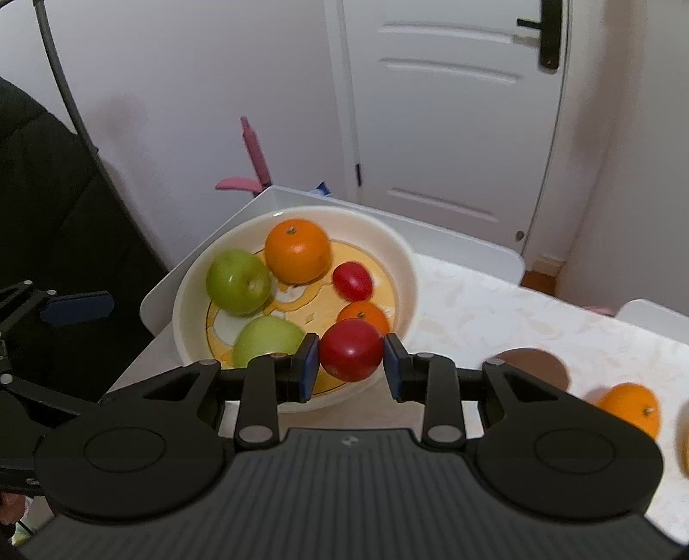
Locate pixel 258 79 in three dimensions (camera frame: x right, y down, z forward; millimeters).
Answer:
(-265, -542, 805)

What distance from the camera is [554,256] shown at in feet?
3.731

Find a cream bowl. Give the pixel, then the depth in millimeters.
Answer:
[405, 259], 260 millimeters

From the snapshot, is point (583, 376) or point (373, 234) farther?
point (373, 234)

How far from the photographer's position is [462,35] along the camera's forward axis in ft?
2.551

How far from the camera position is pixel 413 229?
0.285 m

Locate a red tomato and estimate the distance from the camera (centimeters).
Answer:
(352, 350), 12.8 centimeters

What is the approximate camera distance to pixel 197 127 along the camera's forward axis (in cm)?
69.9

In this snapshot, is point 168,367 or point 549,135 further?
point 549,135

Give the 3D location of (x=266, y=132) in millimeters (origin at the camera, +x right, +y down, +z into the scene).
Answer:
(-256, -413, 919)

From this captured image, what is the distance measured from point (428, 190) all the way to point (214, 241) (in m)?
1.124

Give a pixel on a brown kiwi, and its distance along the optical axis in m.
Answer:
[534, 364], 0.177 m

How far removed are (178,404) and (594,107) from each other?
114.4 cm

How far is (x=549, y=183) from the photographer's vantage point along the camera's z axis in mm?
957

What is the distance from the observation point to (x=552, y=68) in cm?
68.4

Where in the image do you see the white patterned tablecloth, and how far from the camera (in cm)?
(495,319), 24.2 cm

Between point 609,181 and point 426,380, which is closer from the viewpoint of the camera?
point 426,380

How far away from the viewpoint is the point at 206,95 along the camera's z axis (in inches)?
26.83

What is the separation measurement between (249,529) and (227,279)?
215mm

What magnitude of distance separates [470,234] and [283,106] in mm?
914

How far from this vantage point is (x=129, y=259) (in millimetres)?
489

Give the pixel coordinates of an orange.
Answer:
(631, 407)
